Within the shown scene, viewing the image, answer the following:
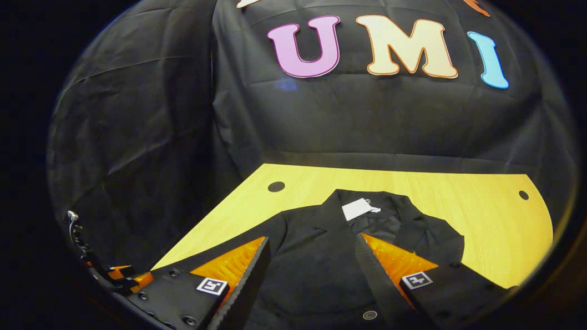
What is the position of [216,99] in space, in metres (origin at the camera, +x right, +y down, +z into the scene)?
(-0.384, -0.370, 0.794)

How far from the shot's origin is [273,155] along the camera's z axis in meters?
0.893

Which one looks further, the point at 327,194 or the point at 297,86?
the point at 297,86

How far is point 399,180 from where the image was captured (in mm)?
468

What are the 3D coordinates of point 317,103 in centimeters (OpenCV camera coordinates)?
(9.0, -28.0, 68.8)

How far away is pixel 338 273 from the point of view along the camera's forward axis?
0.809 feet

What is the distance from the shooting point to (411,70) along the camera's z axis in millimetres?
467

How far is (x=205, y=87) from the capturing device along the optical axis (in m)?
0.730

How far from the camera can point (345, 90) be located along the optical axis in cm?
61.8

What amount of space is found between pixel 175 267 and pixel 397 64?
0.937 meters

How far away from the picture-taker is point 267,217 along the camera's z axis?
43.2 cm

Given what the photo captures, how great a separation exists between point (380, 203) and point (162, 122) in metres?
0.806

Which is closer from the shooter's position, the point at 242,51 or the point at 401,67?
the point at 401,67

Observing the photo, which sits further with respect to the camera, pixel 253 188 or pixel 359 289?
pixel 253 188

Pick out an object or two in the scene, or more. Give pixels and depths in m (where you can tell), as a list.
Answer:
- black cloth wall (378,120): 0.624 m
- white tag (357,208): 0.397 m
- wooden tabletop (455,203): 0.314 m
- button (370,315)
- black garment (317,252): 0.302 m

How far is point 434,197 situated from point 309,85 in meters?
0.618

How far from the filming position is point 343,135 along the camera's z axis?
714 millimetres

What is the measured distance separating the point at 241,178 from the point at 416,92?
972 millimetres
